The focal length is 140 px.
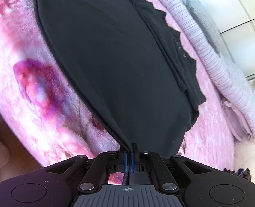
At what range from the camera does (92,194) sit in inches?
1.92

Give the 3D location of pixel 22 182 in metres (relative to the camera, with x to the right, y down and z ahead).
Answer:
(-0.052, 0.038, 0.046)

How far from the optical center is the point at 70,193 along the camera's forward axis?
0.156 feet

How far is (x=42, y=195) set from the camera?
0.043 m

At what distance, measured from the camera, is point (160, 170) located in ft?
0.224

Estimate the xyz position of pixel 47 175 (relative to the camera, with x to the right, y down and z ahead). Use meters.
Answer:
(-0.039, 0.035, 0.054)

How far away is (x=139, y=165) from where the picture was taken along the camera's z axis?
9.3cm

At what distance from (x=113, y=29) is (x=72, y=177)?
28.7 centimetres

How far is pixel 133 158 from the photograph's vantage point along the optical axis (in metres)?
0.097

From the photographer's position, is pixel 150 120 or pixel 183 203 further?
pixel 150 120

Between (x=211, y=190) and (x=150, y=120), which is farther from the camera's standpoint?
(x=150, y=120)

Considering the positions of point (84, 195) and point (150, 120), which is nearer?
point (84, 195)

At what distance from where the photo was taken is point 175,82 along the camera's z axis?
383 millimetres

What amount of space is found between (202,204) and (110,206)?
36 millimetres

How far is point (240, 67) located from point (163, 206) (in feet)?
8.379

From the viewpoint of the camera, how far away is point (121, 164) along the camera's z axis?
0.307 feet

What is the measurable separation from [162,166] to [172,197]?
0.029 m
